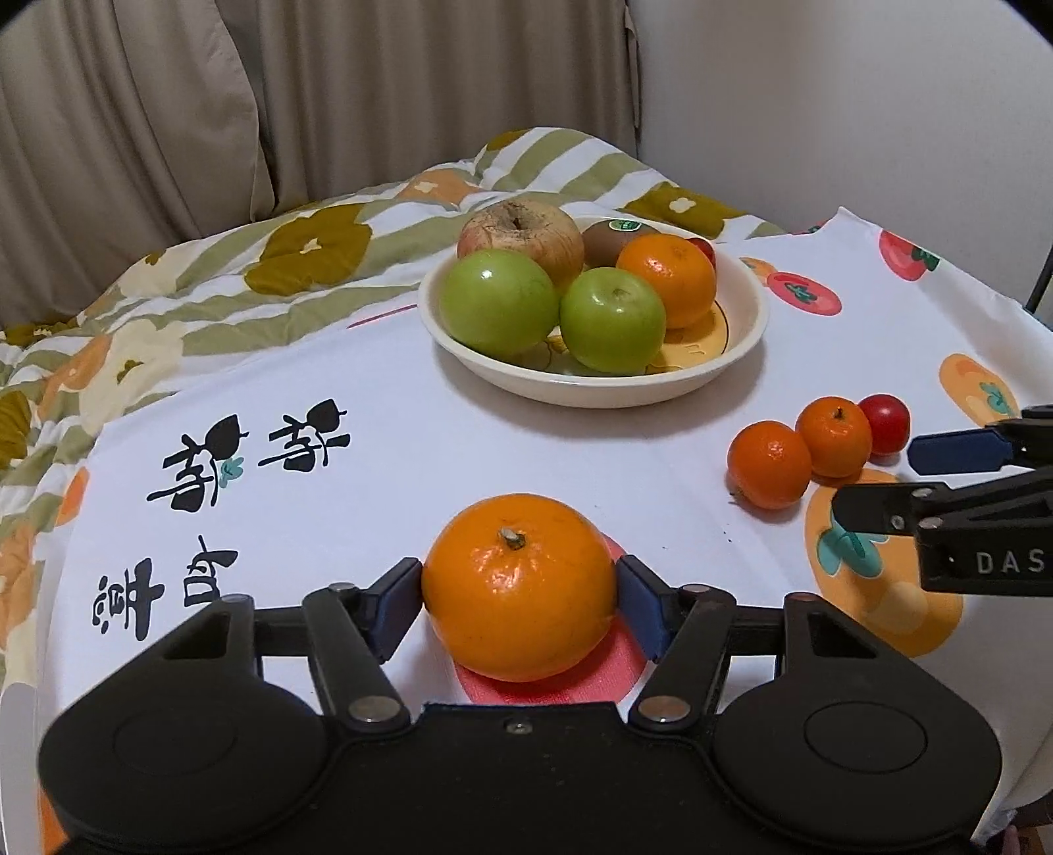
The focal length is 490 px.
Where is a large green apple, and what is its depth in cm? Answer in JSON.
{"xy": [499, 304], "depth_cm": 20.6}
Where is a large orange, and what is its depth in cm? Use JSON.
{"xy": [520, 592], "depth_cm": 12.2}
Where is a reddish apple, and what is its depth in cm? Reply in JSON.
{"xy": [886, 414], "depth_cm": 18.6}
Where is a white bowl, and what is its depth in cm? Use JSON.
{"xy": [740, 295], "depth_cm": 25.8}
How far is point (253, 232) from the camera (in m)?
0.847
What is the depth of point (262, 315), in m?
0.688
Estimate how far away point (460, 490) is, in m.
0.209
